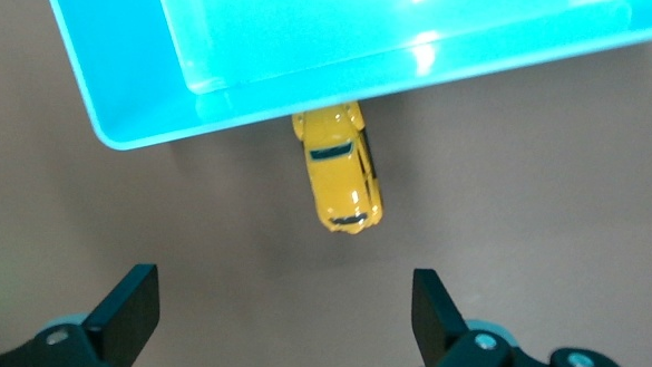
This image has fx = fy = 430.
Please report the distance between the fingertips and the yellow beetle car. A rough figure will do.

13 cm

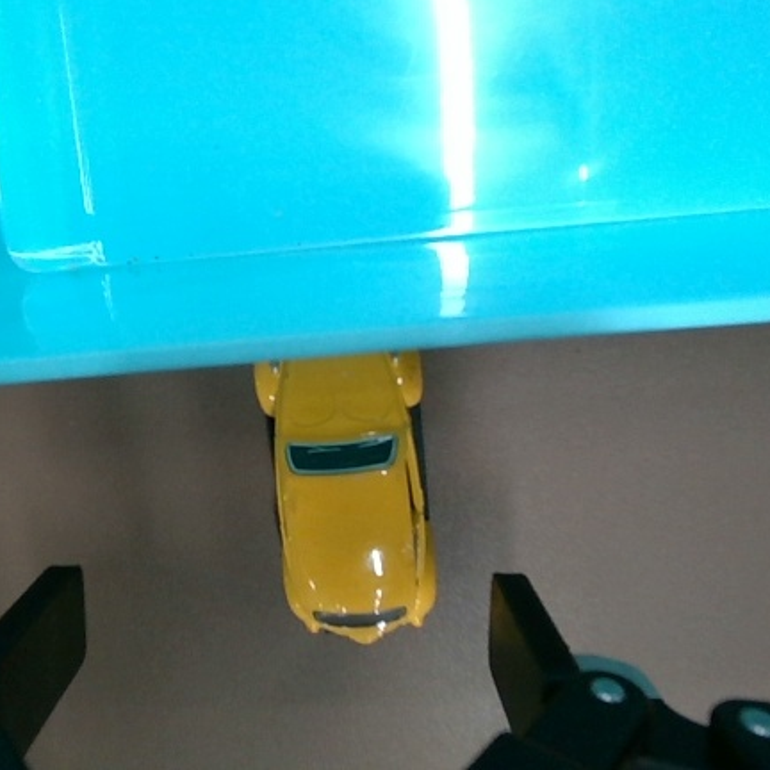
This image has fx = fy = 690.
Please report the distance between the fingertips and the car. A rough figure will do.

3 cm

